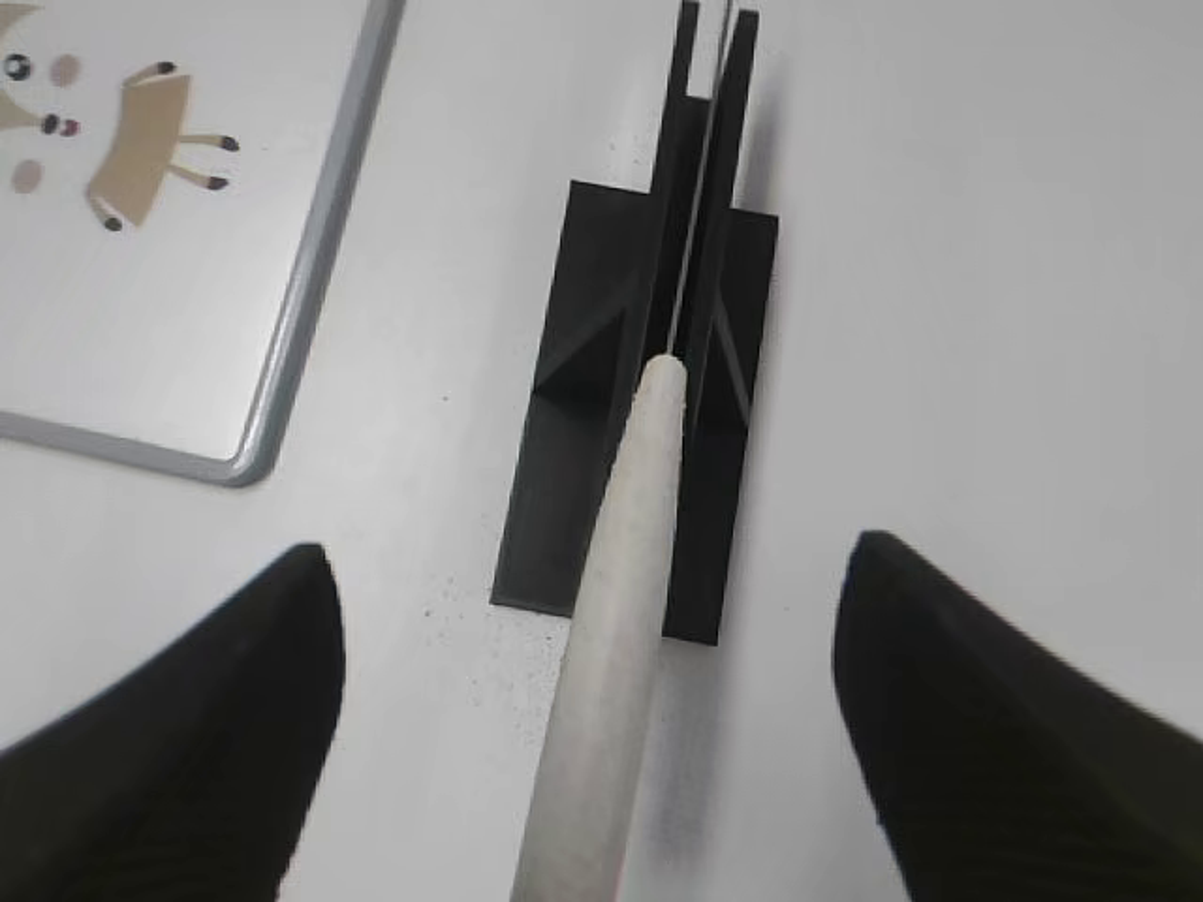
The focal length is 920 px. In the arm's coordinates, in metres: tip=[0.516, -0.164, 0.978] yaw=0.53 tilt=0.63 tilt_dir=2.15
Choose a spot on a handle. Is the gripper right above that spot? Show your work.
Handle: pixel (621, 621)
Spot straight below the gripper: (601, 607)
Gap right in the image ~ 0.003 m
Gap up in the image ~ -0.002 m
Image right, in the arm's axes = (cos(yaw), sin(yaw)) = (cos(0.53), sin(0.53)) = (0.863, 0.506)
Image up, in the arm's axes = (-sin(yaw), cos(yaw)) = (-0.506, 0.863)
Move = gap right * image right + gap up * image up = 0.003 * (0.863, 0.506) + (-0.002) * (-0.506, 0.863) = (0.004, 0.000) m
Goal = tip + move = (0.516, -0.164) + (0.004, 0.000) = (0.520, -0.164) m
Distance to move = sqrt(0.004**2 + 0.000**2) = 0.004 m
Lined up (within 0.02 m)? 0.004 < 0.02, so yes
